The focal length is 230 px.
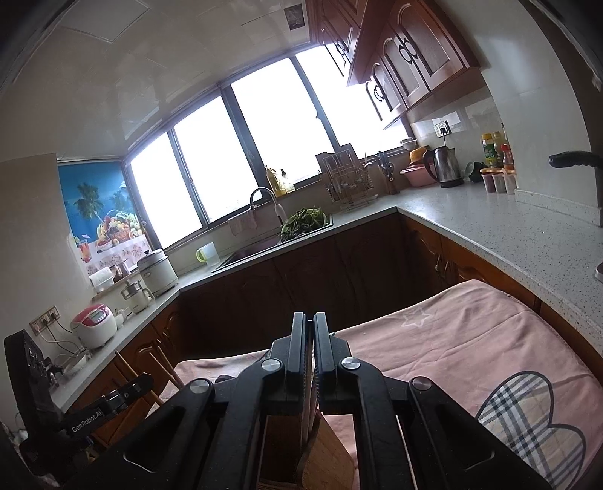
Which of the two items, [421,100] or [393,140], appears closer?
[421,100]

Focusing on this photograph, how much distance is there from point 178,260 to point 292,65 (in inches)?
80.84

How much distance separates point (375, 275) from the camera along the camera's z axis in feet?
4.019

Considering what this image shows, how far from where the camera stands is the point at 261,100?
5.346ft

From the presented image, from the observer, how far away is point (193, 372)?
1.618 feet

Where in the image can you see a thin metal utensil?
(311, 400)

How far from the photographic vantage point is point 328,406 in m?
0.063

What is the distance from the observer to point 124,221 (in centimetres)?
172.9

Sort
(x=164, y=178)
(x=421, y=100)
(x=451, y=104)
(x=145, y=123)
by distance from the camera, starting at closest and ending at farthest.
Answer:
(x=421, y=100)
(x=451, y=104)
(x=145, y=123)
(x=164, y=178)

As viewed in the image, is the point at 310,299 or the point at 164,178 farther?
the point at 164,178

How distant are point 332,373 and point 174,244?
236.4 centimetres

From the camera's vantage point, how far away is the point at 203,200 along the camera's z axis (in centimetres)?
195.5

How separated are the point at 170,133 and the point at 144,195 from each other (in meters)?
0.712

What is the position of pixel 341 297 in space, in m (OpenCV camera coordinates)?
(0.198, 0.219, 1.291)

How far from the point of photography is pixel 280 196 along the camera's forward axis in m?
1.657

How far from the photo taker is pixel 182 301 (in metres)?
1.372

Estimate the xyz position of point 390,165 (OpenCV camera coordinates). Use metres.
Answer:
(0.546, -0.607, 1.356)

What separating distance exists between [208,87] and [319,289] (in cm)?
196.8
